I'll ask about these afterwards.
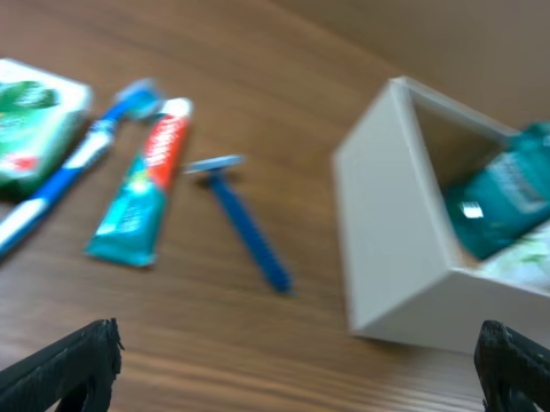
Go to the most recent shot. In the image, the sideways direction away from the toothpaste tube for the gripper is right.
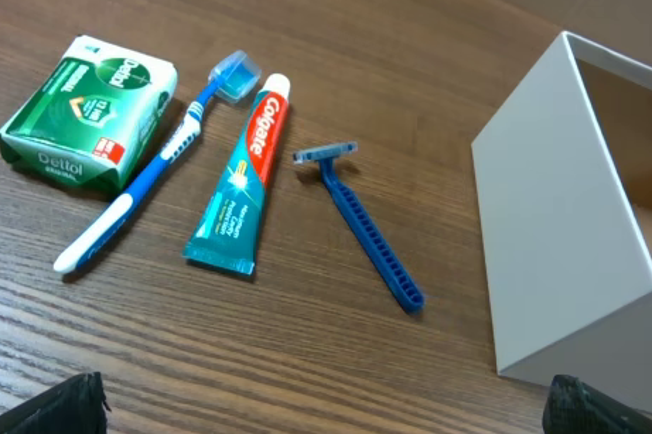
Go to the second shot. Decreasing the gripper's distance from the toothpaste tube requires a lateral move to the left.
